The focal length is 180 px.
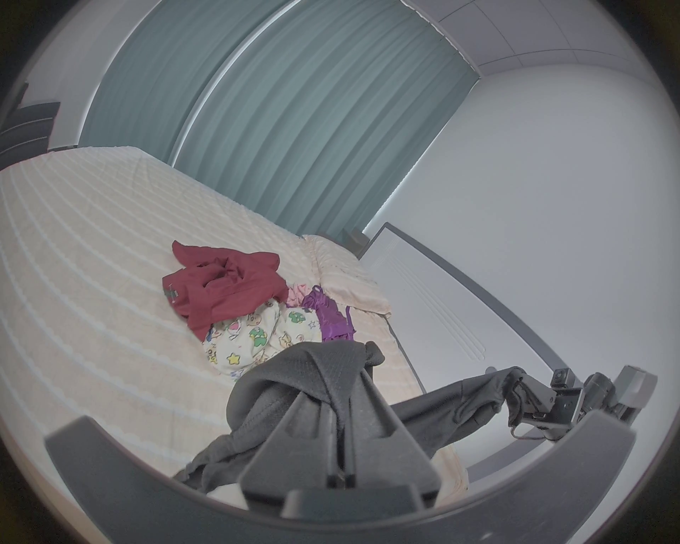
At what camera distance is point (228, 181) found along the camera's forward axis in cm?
126.4

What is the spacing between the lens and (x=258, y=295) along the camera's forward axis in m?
0.386

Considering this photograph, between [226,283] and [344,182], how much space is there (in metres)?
1.410

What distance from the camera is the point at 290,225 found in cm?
157.3

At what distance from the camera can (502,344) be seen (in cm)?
45.4

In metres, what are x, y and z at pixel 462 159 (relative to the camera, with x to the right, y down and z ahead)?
(0.840, -0.762, 0.980)

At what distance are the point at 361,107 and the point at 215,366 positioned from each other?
5.909 ft

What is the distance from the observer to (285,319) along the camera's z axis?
44.7 centimetres

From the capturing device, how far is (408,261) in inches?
39.41

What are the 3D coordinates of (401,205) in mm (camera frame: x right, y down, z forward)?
(493, -523, 1374)

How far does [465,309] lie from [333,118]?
1.568 metres

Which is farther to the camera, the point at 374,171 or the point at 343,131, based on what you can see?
the point at 374,171

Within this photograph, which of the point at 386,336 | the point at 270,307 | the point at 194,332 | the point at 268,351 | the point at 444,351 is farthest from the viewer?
the point at 386,336

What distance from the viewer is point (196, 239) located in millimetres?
551

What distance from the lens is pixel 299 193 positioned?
1.452 metres

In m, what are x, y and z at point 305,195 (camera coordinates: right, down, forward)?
(-0.285, -0.644, 1.470)

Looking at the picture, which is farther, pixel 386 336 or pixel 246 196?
pixel 246 196

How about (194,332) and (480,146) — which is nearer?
(194,332)

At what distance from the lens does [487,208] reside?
2.357 ft

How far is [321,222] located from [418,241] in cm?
93.2

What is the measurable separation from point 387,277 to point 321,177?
3.236 feet

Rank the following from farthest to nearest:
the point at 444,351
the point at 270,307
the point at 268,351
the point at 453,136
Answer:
1. the point at 453,136
2. the point at 444,351
3. the point at 270,307
4. the point at 268,351

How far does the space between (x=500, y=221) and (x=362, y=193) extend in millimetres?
1165
